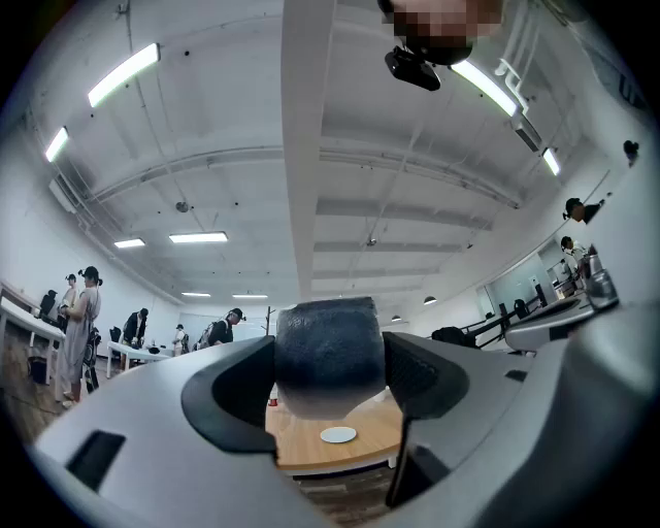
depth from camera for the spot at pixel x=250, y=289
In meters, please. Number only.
6.412
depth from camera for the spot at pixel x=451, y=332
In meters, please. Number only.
1.332
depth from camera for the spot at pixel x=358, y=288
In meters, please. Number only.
6.956
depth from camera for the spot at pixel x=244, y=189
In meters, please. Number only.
2.528
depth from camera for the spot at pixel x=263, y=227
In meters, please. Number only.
3.461
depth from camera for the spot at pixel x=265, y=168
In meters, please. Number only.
2.246
